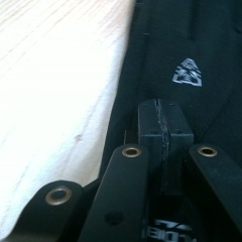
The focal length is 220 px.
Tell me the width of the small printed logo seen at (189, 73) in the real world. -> 1.4 centimeters
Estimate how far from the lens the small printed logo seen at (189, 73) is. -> 12.3 centimeters
